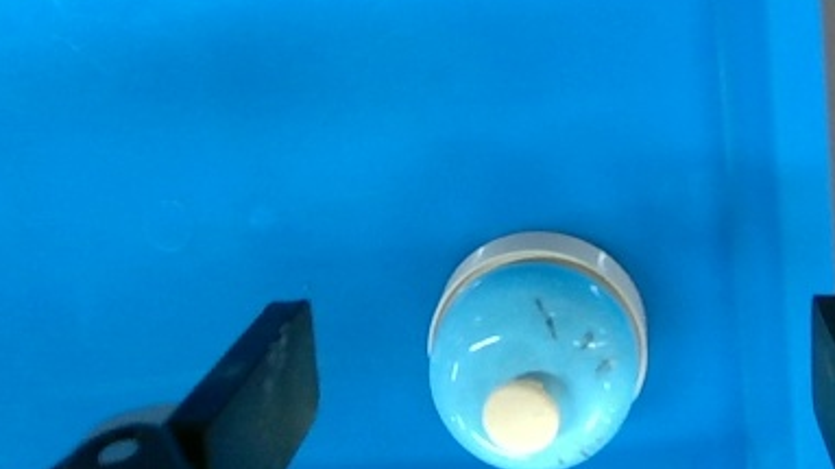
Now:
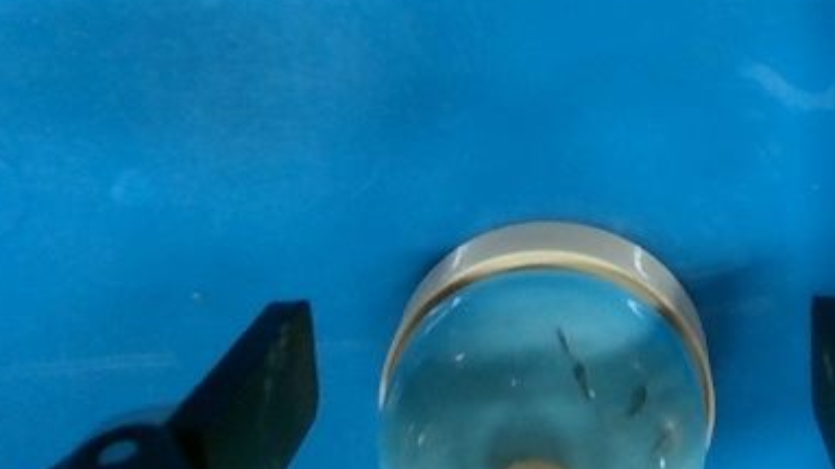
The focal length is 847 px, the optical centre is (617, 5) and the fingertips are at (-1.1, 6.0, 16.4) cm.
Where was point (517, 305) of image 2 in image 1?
[512, 285]
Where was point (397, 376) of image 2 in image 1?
[440, 334]
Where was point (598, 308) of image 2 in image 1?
[563, 285]
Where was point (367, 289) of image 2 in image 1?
[417, 279]
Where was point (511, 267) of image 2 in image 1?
[509, 261]
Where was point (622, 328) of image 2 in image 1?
[578, 297]
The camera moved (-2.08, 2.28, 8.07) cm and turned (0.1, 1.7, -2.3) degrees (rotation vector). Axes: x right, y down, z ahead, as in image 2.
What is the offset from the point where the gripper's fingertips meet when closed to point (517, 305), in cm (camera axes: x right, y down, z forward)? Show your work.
In image 1: (512, 285)
Lens distortion: small
Without the rotation = (512, 285) rotated by (-0.1, -1.7, 2.3) degrees = (475, 283)
Disparity in x = 475 − 517 = -42 px
Pixels from centre = 475 − 617 = -142 px
Depth = (focal length × move right − pixels from centre × move ahead) / disparity = (847 × (-2.08) − (-142) × 8.07) / (-42) = (-1761.76 − (-1145.94)) / (-42) = -615.82 / (-42) = 14.7 cm
Right of the camera = (x − centre x) × depth / focal length = (517 − 617) × 14.7 / 847 = -1.7 cm
Down from the camera = (y − centre y) × depth / focal length = (305 − 5) × 14.7 / 847 = 5.2 cm
From the fingertips = (right, down, depth) − fingertips = (-1.7, 5.2, 14.7) − (-1.1, 6.0, 16.4) = (-0.6, -0.8, -1.7) cm
Would closing now pinch that exact spot? maybe
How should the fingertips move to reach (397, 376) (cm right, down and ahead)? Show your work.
In image 1: (440, 334)
Lens distortion: small
Without the rotation = (440, 334) rotated by (-0.1, -1.7, 2.3) degrees = (400, 330)
Disparity in y = 330 − 376 = -46 px
Pixels from centre = 330 − 5 = 325 px
Depth = (focal length × move down − pixels from centre × move ahead) / disparity = (847 × 2.28 − 325 × 8.07) / (-46) = (1931.16 − 2622.75) / (-46) = -691.59 / (-46) = 15.0 cm
Right of the camera = (x − centre x) × depth / focal length = (397 − 617) × 15.0 / 847 = -3.9 cm
Down from the camera = (y − centre y) × depth / focal length = (376 − 5) × 15.0 / 847 = 6.6 cm
From the fingertips = (right, down, depth) − fingertips = (-3.9, 6.6, 15.0) − (-1.1, 6.0, 16.4) = (-2.8, 0.6, -1.4) cm
Would closing now pinch that exact spot? maybe
